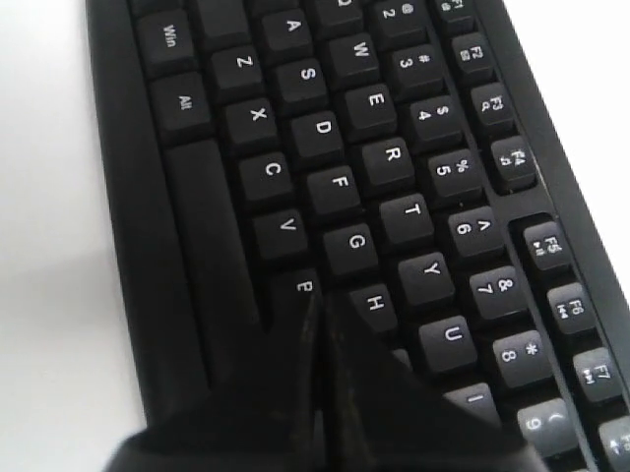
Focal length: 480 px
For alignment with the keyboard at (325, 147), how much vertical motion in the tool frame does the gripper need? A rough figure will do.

up 4 centimetres

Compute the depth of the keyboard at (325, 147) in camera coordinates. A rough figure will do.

15 centimetres

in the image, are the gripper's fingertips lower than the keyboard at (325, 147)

yes

